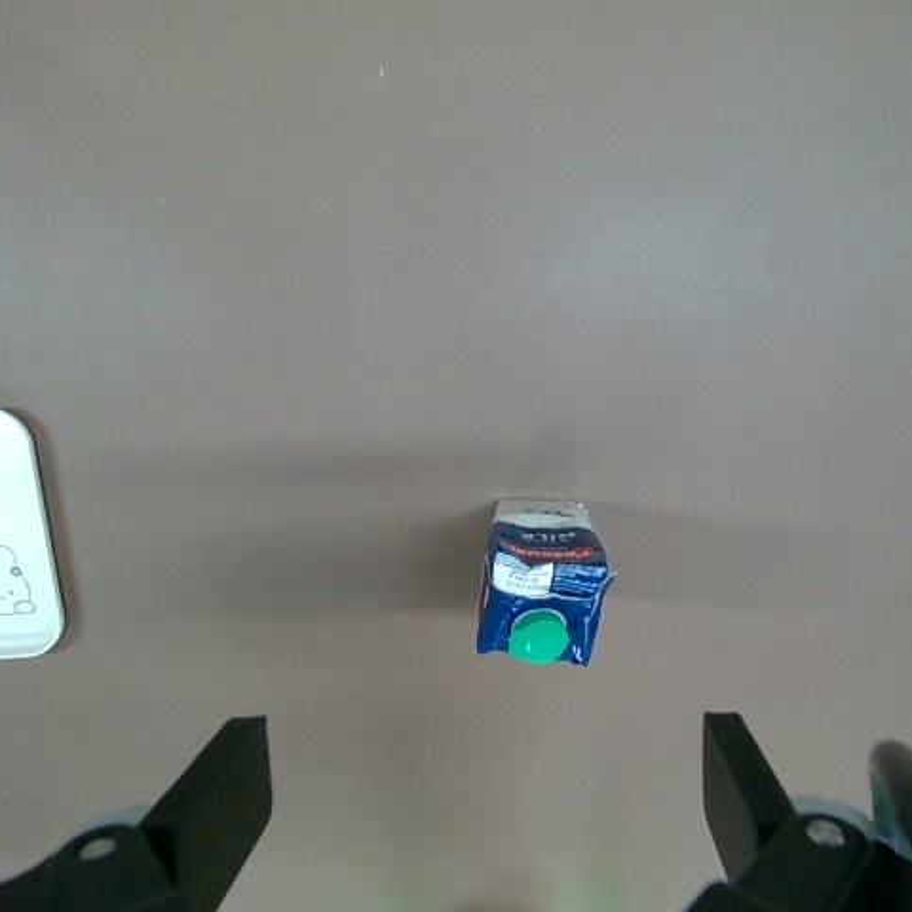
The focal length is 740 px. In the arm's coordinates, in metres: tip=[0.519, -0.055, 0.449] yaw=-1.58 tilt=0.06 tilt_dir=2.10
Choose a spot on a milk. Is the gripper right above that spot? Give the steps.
Milk: pixel (540, 591)
Going straight down, the gripper lands at: (543, 451)
Error right in the image ≈ 0.003 m
Error up in the image ≈ -0.054 m
Image right, in the arm's axes = (cos(yaw), sin(yaw)) = (cos(-1.58), sin(-1.58)) = (-0.009, -1.000)
Image up, in the arm's axes = (-sin(yaw), cos(yaw)) = (1.000, -0.009)
Move = error right · image right + error up · image up = 0.003 · (-0.009, -1.000) + (-0.054) · (1.000, -0.009) = (-0.054, -0.003) m
New position = tip + move = (0.519, -0.055) + (-0.054, -0.003) = (0.465, -0.058) m
Distance to move = √((-0.054)² + (-0.003)²) = 0.054 m
Lined up (within 0.02 m)? 0.054 ≥ 0.02, so no
